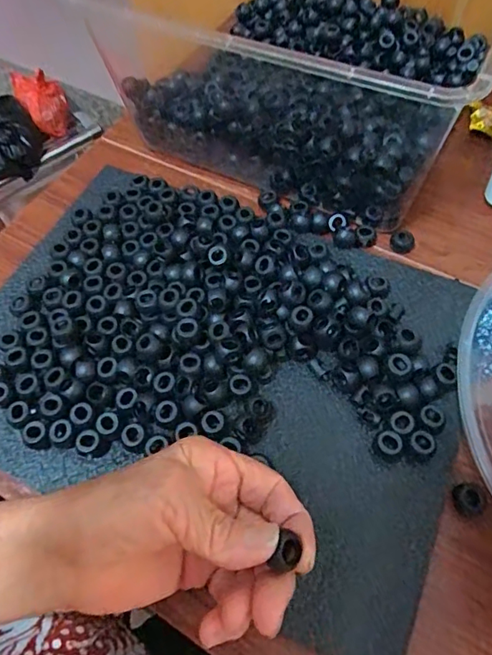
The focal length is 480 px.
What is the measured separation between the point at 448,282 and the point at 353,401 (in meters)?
0.13

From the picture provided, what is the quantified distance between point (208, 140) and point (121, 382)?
212mm

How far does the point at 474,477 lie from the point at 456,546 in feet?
0.14

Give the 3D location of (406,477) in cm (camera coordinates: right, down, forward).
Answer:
(9.4, 8.7, 28.5)

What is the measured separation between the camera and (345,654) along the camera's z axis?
0.25m

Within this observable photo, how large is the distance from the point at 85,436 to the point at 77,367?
1.82 inches

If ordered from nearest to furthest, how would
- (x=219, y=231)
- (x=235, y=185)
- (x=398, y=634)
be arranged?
(x=398, y=634), (x=219, y=231), (x=235, y=185)

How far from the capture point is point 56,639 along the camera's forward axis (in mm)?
294

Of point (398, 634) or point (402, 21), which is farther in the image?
point (402, 21)

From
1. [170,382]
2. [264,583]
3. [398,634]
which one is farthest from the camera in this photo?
[170,382]

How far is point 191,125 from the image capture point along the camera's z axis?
380 mm

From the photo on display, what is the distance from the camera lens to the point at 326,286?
31.8 cm

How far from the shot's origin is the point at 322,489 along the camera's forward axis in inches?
11.24

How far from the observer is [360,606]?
25.8cm

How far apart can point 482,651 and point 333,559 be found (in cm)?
8.5

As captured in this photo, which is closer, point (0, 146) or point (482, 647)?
point (482, 647)

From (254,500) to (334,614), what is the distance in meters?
0.08

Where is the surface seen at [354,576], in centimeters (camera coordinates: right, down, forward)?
(5.8, 13.2, 26.2)

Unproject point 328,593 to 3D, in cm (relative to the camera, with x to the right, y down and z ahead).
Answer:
(4.4, 14.0, 26.0)

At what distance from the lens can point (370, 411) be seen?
0.978 feet

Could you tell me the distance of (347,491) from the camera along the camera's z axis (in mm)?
283

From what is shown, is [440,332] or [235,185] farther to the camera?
[235,185]

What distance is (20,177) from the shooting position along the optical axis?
901 millimetres
